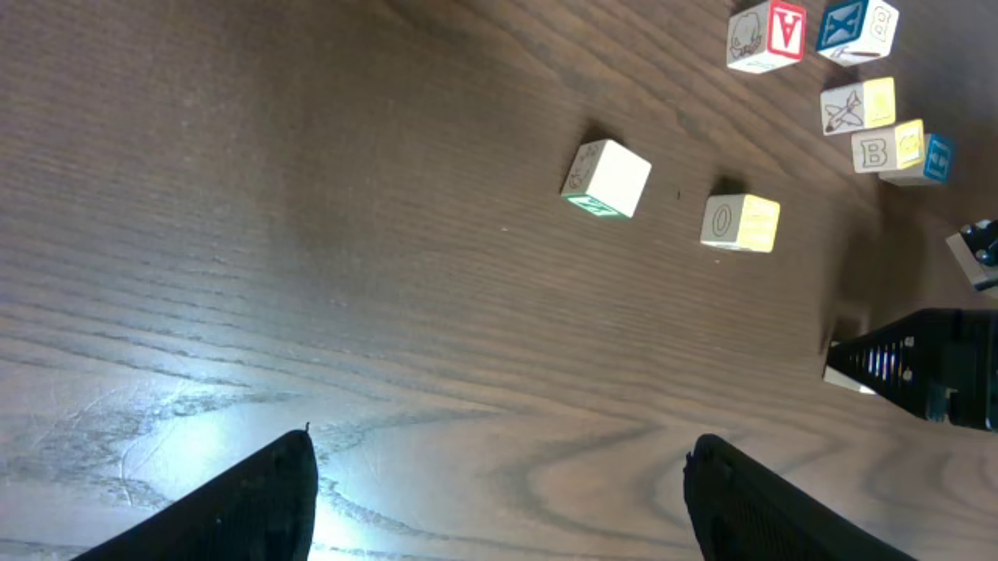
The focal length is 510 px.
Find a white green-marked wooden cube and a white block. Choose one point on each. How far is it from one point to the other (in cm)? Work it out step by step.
White green-marked wooden cube: at (608, 173), depth ≈ 25.1 cm
White block: at (767, 30), depth ≈ 28.4 cm
Gap across the image ≈ 13.2 cm
Depth gap = 28.4 - 25.1 = 3.3 cm
Straight-line distance = sqrt(gap across the image^2 + depth gap^2) = sqrt(13.2^2 + 3.3^2) = 13.6 cm
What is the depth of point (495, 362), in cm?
27.4
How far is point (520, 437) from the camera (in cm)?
28.5
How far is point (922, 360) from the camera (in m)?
0.298
